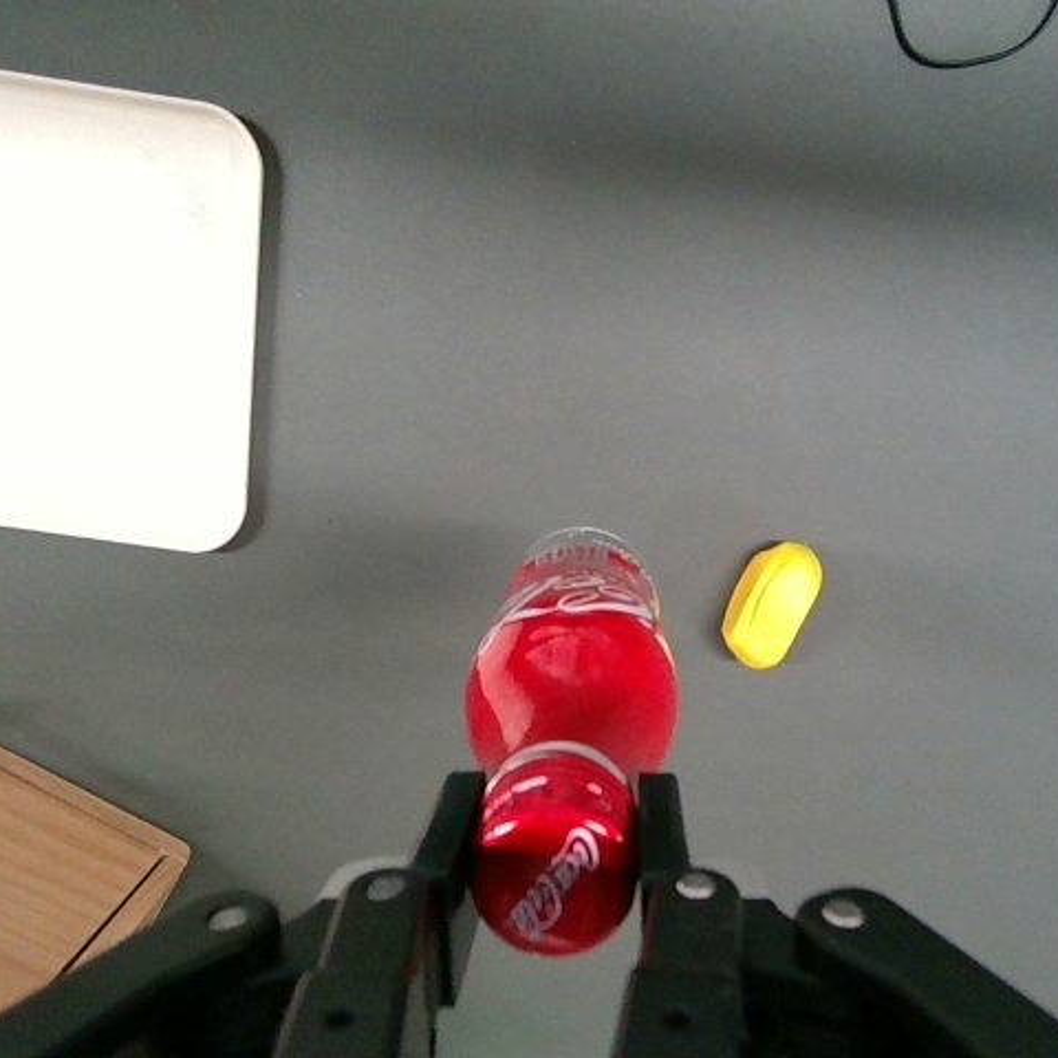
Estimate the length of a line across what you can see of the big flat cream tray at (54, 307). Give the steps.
Physical size ~ 26.7 cm
Opposite edges: (56, 534), (78, 85)
Size in pixels = sqrt((78 - 56)**2 + (534 - 85)**2) = 450 px
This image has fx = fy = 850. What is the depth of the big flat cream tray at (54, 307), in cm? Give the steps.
Depth = focal length * physical size / size in pixels = 850 * 26.7 / 450 = 50.4 cm
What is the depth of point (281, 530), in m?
0.541
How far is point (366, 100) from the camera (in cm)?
48.2
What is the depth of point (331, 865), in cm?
59.6
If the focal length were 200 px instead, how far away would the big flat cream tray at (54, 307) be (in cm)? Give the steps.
Depth = focal length * physical size / size in pixels = 200 * 26.7 / 450 = 11.9 cm
